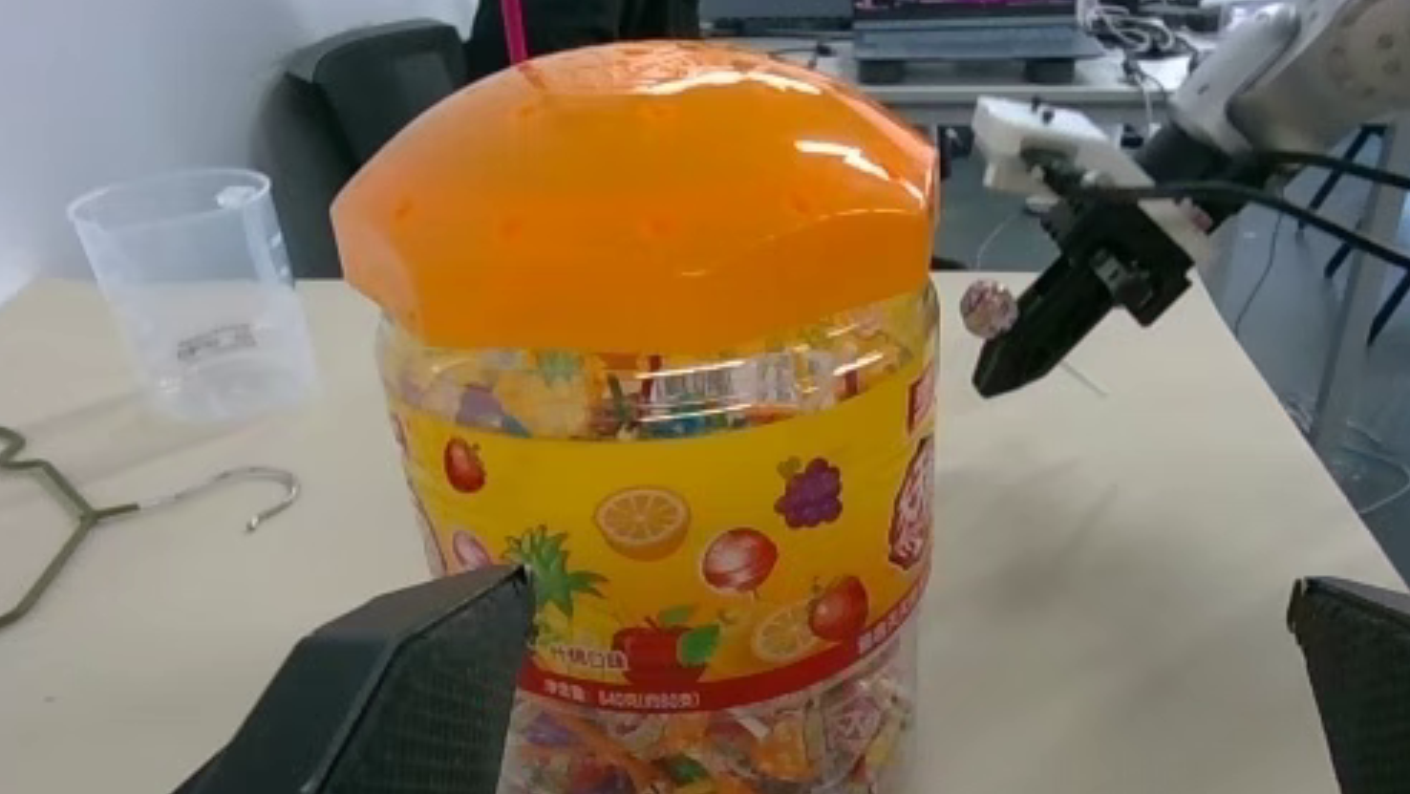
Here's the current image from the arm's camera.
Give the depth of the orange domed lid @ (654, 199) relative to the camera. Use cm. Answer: 22.8 cm.
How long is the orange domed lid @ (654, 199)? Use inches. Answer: 5.5 in.
